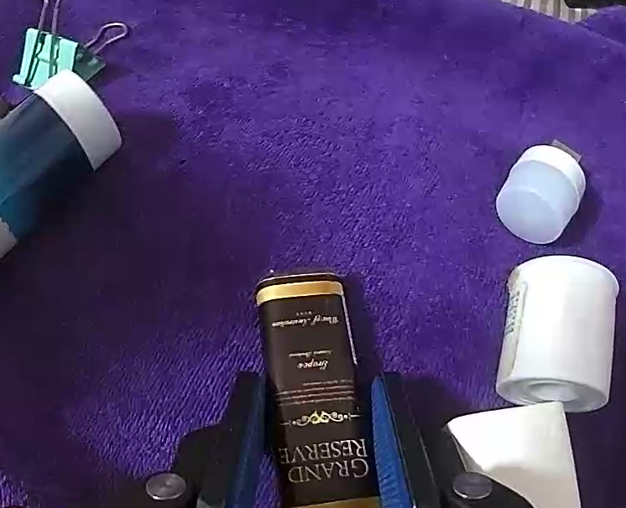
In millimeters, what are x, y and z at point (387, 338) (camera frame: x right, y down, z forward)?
(20, 22, 135)

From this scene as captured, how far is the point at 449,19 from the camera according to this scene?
0.559 ft

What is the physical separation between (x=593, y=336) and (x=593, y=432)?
0.109 feet

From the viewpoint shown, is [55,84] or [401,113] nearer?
[55,84]

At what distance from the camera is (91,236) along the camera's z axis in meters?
0.16

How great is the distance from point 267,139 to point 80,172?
0.06 meters

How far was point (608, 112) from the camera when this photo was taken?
15.6 cm

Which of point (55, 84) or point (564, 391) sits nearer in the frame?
point (564, 391)

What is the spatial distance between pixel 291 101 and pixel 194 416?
0.12m

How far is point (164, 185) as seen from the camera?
0.17 m

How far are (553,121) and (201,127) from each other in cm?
12.6

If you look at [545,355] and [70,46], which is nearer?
[545,355]

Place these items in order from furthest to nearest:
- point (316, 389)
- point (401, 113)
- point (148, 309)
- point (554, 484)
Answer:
point (401, 113) → point (148, 309) → point (316, 389) → point (554, 484)

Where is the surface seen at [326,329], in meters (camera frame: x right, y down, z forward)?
(0.003, 0.019, 0.128)

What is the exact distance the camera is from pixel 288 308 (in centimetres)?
13.1

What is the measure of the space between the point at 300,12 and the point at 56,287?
5.43 inches

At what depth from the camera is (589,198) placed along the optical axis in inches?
6.04

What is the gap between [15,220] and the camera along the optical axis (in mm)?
141

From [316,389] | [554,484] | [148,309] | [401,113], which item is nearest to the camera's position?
[554,484]

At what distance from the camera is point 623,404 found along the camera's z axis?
119mm

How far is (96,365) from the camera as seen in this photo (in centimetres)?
13.4

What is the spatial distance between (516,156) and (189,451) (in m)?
0.14

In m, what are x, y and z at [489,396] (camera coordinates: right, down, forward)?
(0.046, 0.037, 0.125)
